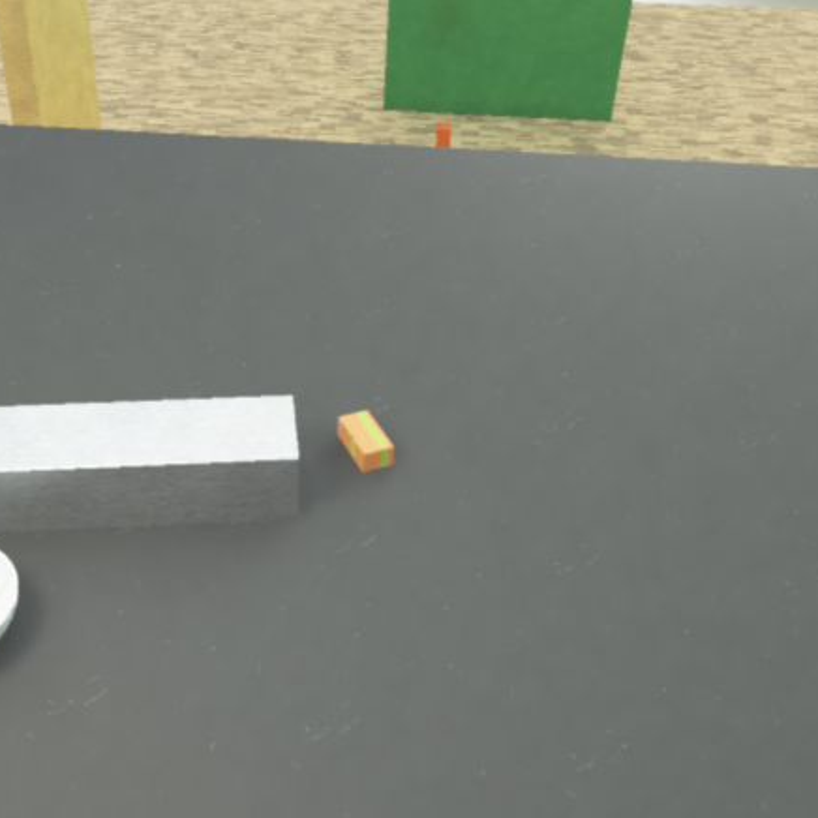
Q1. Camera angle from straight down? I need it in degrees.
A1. 53

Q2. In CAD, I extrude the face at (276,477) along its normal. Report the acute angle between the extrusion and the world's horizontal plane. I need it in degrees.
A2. 0

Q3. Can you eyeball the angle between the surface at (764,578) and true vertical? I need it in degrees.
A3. 90

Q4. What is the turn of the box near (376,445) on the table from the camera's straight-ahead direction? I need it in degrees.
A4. 29

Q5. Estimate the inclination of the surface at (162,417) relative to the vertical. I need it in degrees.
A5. 90

